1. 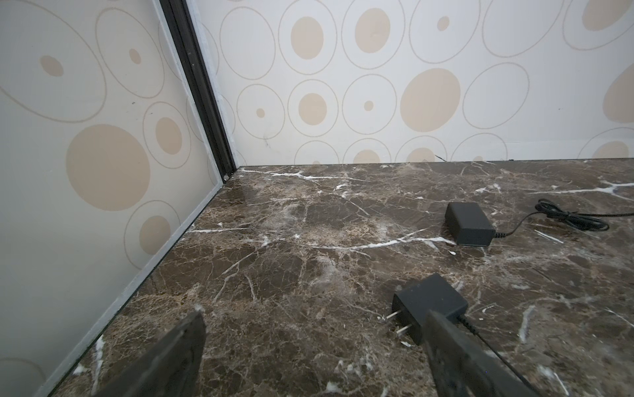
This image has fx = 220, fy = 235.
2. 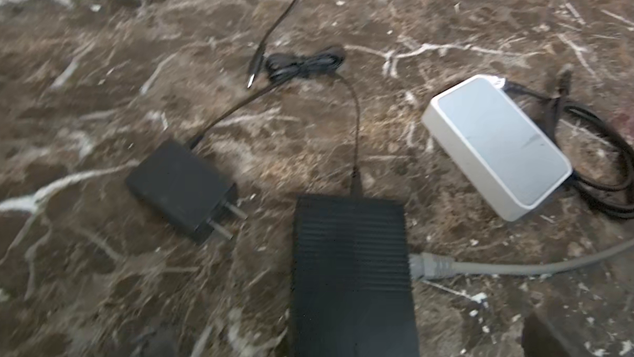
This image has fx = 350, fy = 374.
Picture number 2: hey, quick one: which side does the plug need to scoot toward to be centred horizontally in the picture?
Right.
